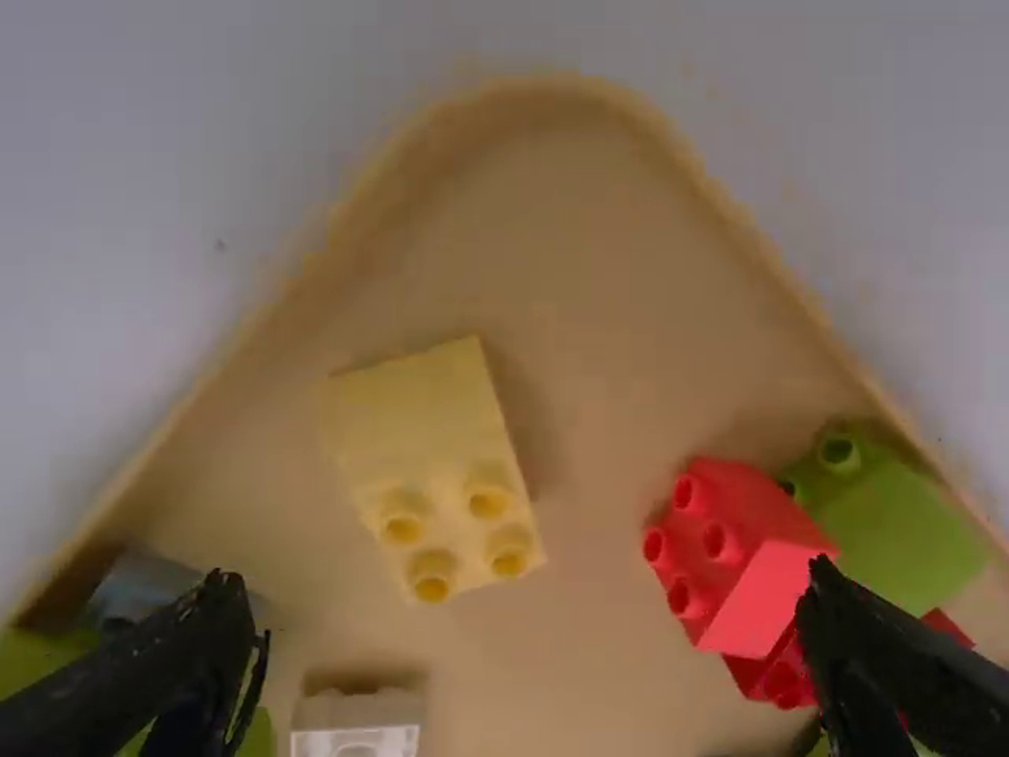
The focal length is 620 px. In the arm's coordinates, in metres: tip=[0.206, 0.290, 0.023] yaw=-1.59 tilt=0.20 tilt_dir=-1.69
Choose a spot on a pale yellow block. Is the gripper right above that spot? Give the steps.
Pale yellow block: at (434, 464)
Going straight down, the gripper lands at: (493, 504)
Offset right in the picture: about -0.010 m
Offset up in the picture: about 0.008 m
Picture right, in the arm's axes = (cos(yaw), sin(yaw)) = (cos(-1.59), sin(-1.59)) = (-0.019, -1.000)
Picture up, in the arm's axes = (-sin(yaw), cos(yaw)) = (1.000, -0.019)
Move = offset right * picture right + offset up * picture up = -0.010 * (-0.019, -1.000) + 0.008 * (1.000, -0.019) = (0.008, 0.010) m
New position = tip + move = (0.206, 0.290) + (0.008, 0.010) = (0.214, 0.300) m
Distance to move = sqrt(0.008^2 + 0.010^2) = 0.013 m
Lined up (within 0.02 m)? 0.013 < 0.02, so yes
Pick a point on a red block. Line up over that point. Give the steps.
Red block: at (733, 552)
Going straight down, the gripper lands at: (493, 504)
Offset right in the picture: about 0.048 m
Offset up in the picture: about -0.014 m
Picture right, in the arm's axes = (cos(yaw), sin(yaw)) = (cos(-1.59), sin(-1.59)) = (-0.019, -1.000)
Picture up, in the arm's axes = (-sin(yaw), cos(yaw)) = (1.000, -0.019)
Move = offset right * picture right + offset up * picture up = 0.048 * (-0.019, -1.000) + (-0.014) * (1.000, -0.019) = (-0.015, -0.048) m
New position = tip + move = (0.206, 0.290) + (-0.015, -0.048) = (0.191, 0.242) m
Distance to move = sqrt((-0.015)^2 + (-0.048)^2) = 0.050 m
Already lined up (within 0.02 m)? 0.050 >= 0.02, so no
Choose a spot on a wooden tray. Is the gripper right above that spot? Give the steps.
Wooden tray: at (599, 254)
Going straight down, the gripper lands at: (493, 504)
Offset right in the picture: about 0.026 m
Offset up in the picture: about 0.042 m
Picture right, in the arm's axes = (cos(yaw), sin(yaw)) = (cos(-1.59), sin(-1.59)) = (-0.019, -1.000)
Picture up, in the arm's axes = (-sin(yaw), cos(yaw)) = (1.000, -0.019)
Move = offset right * picture right + offset up * picture up = 0.026 * (-0.019, -1.000) + 0.042 * (1.000, -0.019) = (0.042, -0.027) m
New position = tip + move = (0.206, 0.290) + (0.042, -0.027) = (0.248, 0.263) m
Distance to move = sqrt(0.042^2 + (-0.027)^2) = 0.050 m
Lined up (within 0.02 m)? 0.050 >= 0.02, so no
